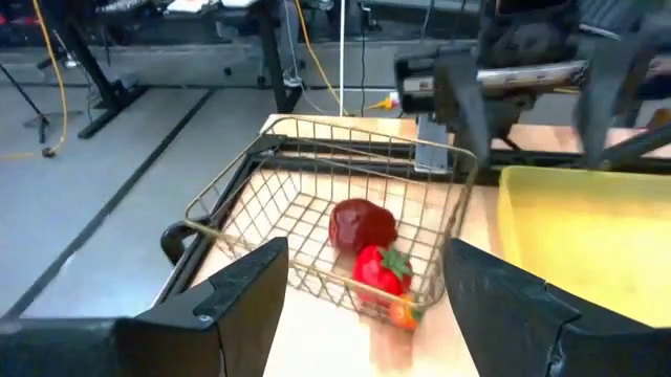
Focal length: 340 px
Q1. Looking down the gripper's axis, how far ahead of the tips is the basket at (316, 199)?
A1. 40.6 cm

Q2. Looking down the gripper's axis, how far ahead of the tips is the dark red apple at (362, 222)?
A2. 27.8 cm

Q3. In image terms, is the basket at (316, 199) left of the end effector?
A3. yes

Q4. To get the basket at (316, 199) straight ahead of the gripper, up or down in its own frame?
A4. down

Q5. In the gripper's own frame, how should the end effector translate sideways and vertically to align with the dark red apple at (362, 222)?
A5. right: 1.7 cm, down: 12.0 cm

